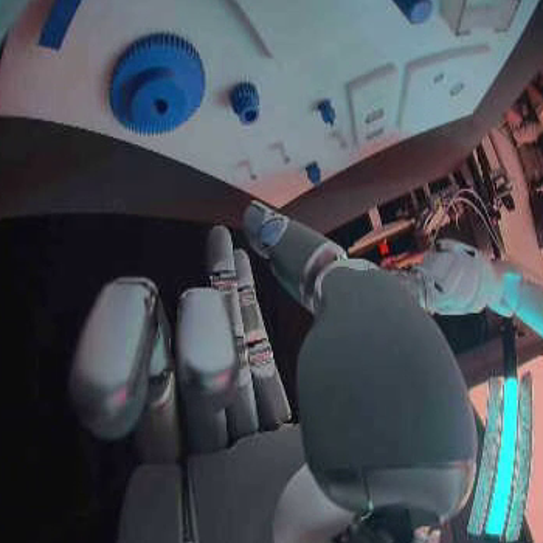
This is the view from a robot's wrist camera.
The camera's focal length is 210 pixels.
| camera depth of the point at (321,110) | 18 centimetres. |
| depth at the point at (190,177) | 22 centimetres. |
| depth offset the point at (433,123) relative to the point at (290,129) | 3 centimetres. |
